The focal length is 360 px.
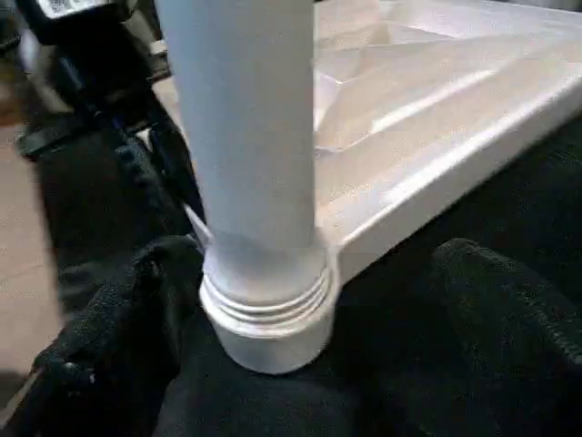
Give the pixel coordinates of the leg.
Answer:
(246,127)

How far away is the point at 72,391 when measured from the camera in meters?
0.05
